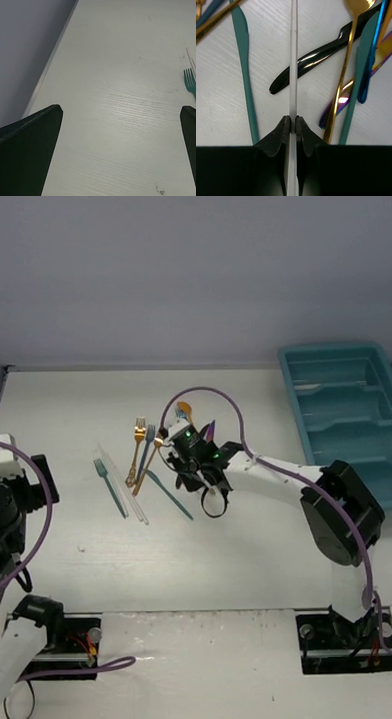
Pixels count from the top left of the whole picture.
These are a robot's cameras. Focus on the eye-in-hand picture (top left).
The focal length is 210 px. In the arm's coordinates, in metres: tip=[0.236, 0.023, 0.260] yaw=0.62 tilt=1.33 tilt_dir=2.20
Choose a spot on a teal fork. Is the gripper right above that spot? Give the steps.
Teal fork: at (193, 87)
Spot straight below the gripper: (131, 156)
Error right in the image ≈ 0.127 m
Error up in the image ≈ 0.132 m
Image right, in the arm's axes = (cos(yaw), sin(yaw)) = (cos(0.62), sin(0.62)) = (0.814, 0.581)
Image up, in the arm's axes = (-sin(yaw), cos(yaw)) = (-0.581, 0.814)
Move = error right · image right + error up · image up = 0.127 · (0.814, 0.581) + 0.132 · (-0.581, 0.814) = (0.027, 0.181) m
Goal = tip + move = (0.236, 0.023) + (0.027, 0.181) = (0.263, 0.204) m
Distance to move = √(0.027² + 0.181²) = 0.183 m
Lined up (within 0.02 m)? 0.183 ≥ 0.02, so no
